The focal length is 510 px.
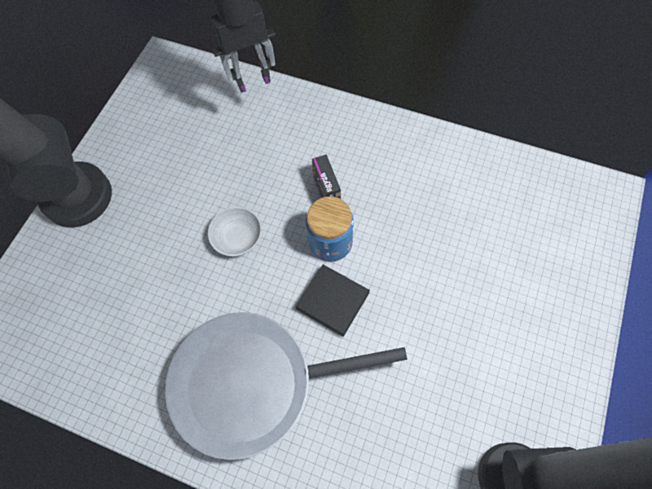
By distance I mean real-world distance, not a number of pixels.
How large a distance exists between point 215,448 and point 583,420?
0.611m

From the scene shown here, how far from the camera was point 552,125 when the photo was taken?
2215 mm

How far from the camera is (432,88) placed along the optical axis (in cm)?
231.5

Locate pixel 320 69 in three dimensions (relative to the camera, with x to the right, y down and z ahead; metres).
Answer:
(-0.025, -0.817, 2.377)

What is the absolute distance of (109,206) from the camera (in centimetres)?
104.1

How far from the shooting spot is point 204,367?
2.957 feet

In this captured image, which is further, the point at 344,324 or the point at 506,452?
the point at 344,324

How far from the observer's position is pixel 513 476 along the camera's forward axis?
26.56 inches

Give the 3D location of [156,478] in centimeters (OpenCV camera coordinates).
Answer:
(-56.6, 78.4, 170.1)

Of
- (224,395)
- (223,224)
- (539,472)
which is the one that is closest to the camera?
(539,472)

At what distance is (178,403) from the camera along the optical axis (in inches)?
33.80

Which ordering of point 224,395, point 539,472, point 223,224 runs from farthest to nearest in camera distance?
point 223,224 > point 224,395 > point 539,472

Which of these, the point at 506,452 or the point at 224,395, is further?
the point at 224,395

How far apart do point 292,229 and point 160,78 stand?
0.499m

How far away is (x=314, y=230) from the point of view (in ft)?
2.877

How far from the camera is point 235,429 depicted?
0.859 m

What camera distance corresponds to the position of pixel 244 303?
3.118 ft

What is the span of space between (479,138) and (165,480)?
4.813 ft

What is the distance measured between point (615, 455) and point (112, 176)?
0.995m

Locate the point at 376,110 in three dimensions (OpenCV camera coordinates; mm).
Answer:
(112, -294, 1117)

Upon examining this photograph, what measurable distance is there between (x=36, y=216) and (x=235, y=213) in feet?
1.358

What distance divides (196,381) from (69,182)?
0.422 metres
